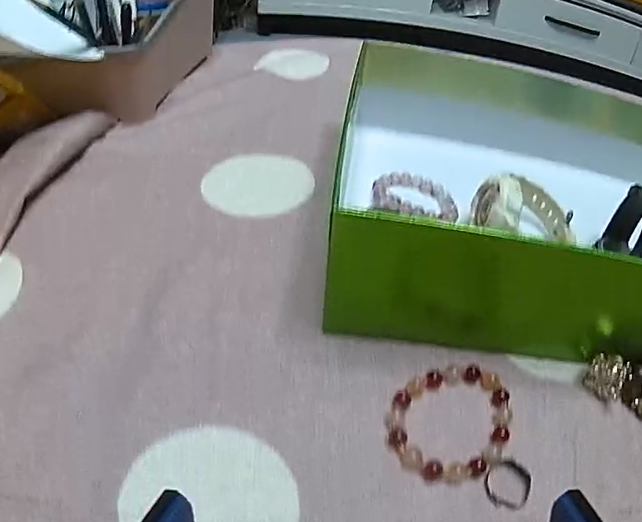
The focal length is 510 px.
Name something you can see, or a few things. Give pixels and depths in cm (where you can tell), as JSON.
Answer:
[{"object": "small dark ring", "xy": [509, 484]}, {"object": "counter", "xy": [55, 343], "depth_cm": 23.0}]

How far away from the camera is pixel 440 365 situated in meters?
0.232

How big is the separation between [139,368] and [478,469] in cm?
15.7

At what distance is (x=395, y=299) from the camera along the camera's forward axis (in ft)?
0.725

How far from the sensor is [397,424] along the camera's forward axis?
0.206m

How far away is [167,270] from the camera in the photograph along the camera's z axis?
0.269 m

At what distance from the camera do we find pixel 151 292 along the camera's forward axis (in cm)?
25.7

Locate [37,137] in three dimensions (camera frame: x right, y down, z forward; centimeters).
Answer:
(-21.1, -10.0, 33.4)

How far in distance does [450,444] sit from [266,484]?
0.079 meters

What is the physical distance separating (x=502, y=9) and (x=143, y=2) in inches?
63.94

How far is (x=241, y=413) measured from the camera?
20.9cm

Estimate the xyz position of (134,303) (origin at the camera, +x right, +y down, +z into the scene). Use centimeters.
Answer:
(-9.6, 1.9, 25.1)

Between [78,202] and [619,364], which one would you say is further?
[78,202]

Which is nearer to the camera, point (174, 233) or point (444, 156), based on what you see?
point (174, 233)

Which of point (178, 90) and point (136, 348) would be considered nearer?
point (136, 348)

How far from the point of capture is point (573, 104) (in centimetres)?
34.3

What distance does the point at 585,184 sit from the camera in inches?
14.30

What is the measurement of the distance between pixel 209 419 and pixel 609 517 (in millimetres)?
181
